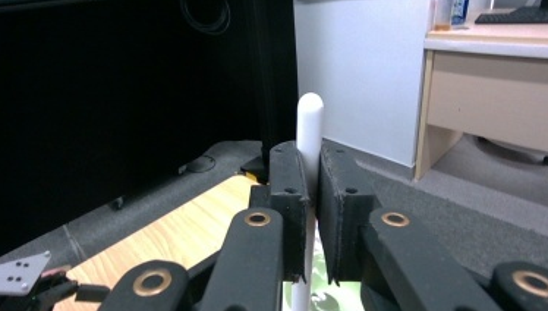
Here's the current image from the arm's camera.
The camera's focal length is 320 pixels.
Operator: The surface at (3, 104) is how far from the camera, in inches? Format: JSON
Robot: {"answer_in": 44.5}
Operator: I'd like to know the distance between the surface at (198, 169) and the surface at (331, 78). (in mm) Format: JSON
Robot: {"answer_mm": 949}
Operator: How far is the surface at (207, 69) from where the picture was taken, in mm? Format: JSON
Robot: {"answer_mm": 1608}
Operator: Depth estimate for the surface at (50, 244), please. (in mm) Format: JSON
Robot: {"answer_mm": 1471}
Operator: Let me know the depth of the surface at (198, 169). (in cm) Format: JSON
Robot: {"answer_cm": 194.1}
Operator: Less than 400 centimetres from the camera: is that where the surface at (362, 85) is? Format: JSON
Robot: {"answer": true}
